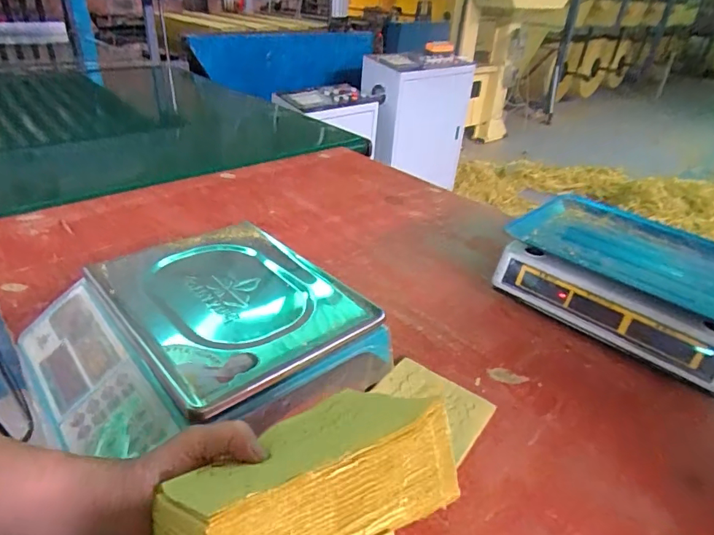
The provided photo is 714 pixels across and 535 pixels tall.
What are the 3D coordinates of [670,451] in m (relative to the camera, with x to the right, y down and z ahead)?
(0.331, 0.195, 0.500)

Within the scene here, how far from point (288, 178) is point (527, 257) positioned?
62.8 centimetres

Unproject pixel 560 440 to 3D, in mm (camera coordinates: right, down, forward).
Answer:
(221, 187, 511)

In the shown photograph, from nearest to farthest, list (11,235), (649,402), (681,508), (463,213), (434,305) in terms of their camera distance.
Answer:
1. (681,508)
2. (649,402)
3. (434,305)
4. (11,235)
5. (463,213)

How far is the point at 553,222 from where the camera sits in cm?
76.6

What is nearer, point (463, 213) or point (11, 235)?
point (11, 235)

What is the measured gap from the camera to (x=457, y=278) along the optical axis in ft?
2.643

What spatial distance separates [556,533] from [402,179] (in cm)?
87.4

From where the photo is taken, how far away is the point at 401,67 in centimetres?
252.1

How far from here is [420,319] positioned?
2.231ft

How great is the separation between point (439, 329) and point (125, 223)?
2.055ft

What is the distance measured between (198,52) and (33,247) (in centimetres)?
157.6

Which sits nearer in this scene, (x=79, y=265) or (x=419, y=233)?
(x=79, y=265)

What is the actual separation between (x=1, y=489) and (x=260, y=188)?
0.816 meters

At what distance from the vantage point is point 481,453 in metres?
0.488

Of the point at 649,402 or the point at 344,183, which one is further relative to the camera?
the point at 344,183

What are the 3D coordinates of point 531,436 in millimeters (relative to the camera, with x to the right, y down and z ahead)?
(190, 185, 514)

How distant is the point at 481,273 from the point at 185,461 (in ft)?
2.029

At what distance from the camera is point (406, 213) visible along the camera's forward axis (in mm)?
1012

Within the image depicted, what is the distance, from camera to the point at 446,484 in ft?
0.959

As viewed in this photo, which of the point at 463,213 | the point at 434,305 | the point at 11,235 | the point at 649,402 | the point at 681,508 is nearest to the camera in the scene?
the point at 681,508

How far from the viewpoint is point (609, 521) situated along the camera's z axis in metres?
0.429

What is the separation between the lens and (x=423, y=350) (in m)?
0.630
